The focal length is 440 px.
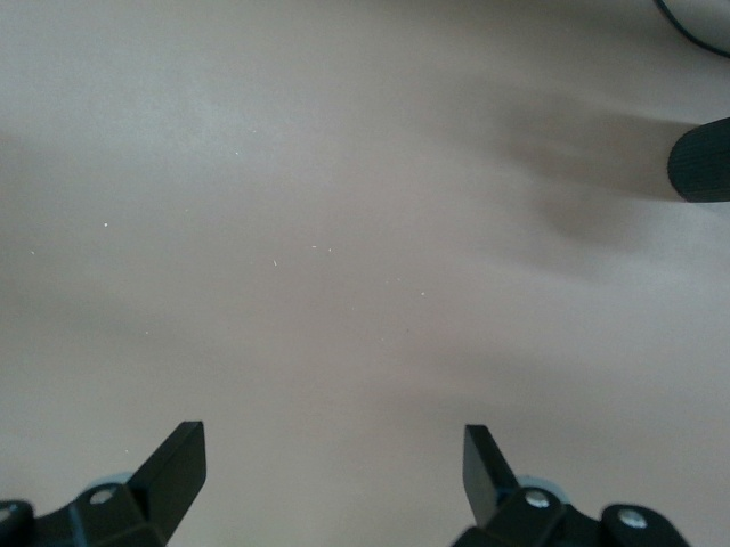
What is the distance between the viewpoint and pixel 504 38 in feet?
1.754

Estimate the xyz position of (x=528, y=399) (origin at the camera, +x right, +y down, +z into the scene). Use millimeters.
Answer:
(216, 167, 591)

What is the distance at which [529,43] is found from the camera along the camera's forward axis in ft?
1.756

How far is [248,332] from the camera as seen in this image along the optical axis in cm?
58.1

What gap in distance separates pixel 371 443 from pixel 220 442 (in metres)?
0.206

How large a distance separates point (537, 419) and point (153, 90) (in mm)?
656

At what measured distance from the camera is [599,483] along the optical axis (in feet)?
1.987

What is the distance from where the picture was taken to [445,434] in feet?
1.959

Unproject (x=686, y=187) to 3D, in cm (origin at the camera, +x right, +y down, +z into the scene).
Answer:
(38.3, -10.6, 52.6)

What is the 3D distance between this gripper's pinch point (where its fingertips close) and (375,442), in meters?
0.467

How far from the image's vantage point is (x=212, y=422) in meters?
0.596

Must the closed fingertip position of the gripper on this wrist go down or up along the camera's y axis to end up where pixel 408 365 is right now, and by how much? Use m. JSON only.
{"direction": "down", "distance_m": 0.060}

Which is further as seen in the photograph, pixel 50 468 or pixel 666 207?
pixel 50 468

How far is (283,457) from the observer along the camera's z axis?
0.602 meters

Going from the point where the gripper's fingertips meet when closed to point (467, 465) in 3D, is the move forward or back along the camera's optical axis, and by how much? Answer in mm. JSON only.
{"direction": "back", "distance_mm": 24}

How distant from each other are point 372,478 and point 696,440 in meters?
0.446

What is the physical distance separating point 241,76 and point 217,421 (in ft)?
1.472

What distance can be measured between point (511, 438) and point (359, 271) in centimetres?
30.7

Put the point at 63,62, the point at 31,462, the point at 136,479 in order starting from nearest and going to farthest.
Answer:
1. the point at 136,479
2. the point at 63,62
3. the point at 31,462

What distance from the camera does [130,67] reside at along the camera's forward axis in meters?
0.540

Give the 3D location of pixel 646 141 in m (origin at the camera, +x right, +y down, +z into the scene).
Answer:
(0.350, -0.168, 0.549)

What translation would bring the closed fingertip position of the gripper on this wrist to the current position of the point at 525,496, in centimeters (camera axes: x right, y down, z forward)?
(4.9, -0.6, -5.8)

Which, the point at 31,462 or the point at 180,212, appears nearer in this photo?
the point at 180,212

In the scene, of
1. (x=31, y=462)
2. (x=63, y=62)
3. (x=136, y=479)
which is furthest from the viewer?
(x=31, y=462)

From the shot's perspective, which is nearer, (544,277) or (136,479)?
(136,479)

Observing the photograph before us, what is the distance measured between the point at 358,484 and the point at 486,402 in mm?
209

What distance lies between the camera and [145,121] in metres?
0.547
